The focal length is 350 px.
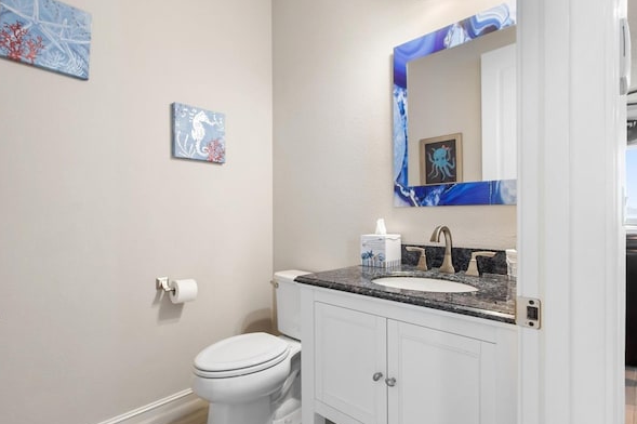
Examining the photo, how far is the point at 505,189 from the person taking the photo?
1380mm

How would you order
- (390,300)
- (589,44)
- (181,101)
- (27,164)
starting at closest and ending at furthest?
(589,44) < (390,300) < (27,164) < (181,101)

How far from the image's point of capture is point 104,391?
158cm

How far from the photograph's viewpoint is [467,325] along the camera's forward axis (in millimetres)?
955

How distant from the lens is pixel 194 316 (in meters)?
1.90

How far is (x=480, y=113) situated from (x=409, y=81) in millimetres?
389

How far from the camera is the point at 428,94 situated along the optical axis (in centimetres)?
162

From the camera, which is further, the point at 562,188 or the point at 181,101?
the point at 181,101

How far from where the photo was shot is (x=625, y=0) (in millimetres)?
649

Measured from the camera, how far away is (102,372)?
158 centimetres

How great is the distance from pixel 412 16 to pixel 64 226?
1.84 m

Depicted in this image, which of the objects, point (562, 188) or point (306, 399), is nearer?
point (562, 188)

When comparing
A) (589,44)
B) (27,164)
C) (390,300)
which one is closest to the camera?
(589,44)

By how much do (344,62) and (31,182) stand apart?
1578 mm

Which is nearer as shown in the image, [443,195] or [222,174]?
[443,195]

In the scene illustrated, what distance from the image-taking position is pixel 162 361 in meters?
1.78

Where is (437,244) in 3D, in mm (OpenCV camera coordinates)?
(539, 150, 1568)

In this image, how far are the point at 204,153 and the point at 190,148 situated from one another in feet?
0.27

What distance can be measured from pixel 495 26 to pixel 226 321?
1989 millimetres

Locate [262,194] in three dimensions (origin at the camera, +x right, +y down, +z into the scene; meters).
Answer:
(-0.37, -0.12, 2.27)

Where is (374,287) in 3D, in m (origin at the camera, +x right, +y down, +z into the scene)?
(0.19, 0.26, 1.19)

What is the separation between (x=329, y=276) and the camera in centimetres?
142

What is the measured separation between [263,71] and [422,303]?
187 cm
